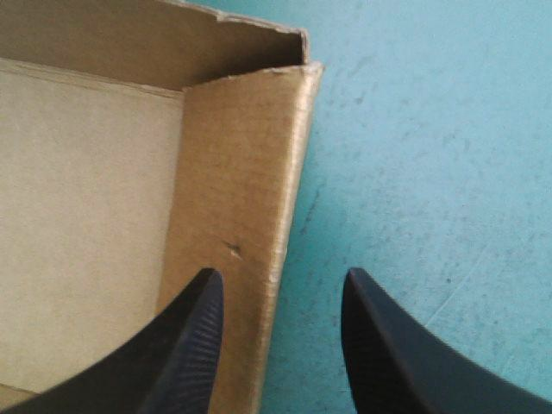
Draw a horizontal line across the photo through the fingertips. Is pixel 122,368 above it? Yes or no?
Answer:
No
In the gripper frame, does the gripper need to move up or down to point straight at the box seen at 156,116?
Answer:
Up
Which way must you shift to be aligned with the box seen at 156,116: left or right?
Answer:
left
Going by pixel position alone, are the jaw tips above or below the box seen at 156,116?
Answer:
Below
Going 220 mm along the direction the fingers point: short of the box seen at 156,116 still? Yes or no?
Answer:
No
